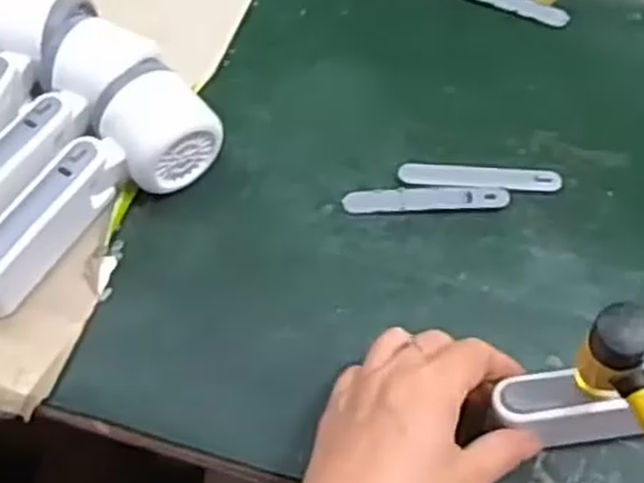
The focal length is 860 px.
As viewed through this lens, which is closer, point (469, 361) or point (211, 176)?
point (469, 361)

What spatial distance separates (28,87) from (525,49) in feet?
1.053

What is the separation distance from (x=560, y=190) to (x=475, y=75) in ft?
0.338

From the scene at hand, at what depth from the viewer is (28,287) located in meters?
0.454

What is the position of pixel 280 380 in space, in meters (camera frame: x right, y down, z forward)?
(-0.021, 0.072, 0.446)

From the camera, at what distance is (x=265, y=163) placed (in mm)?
521

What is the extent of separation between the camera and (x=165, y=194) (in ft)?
1.624

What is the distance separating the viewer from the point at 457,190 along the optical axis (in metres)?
0.508

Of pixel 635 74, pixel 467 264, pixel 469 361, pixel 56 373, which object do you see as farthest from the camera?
pixel 635 74

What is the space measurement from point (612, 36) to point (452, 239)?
20.4cm

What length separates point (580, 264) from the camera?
48.7cm

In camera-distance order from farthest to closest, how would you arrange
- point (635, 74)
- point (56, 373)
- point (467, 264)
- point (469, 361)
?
point (635, 74)
point (467, 264)
point (56, 373)
point (469, 361)

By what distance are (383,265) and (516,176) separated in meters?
0.102

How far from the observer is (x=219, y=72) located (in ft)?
1.837

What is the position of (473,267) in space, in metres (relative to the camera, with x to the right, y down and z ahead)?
(0.085, 0.015, 0.484)

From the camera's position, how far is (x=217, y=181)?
1.673 feet

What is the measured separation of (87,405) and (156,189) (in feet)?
0.417

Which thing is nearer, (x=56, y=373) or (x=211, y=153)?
(x=56, y=373)

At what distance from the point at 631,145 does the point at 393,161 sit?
5.79 inches

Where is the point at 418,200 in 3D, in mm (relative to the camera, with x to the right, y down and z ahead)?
(57, -24, 502)

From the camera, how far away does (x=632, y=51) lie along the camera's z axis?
0.574 m

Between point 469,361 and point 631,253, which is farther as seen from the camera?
point 631,253

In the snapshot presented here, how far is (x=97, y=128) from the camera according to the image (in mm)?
490
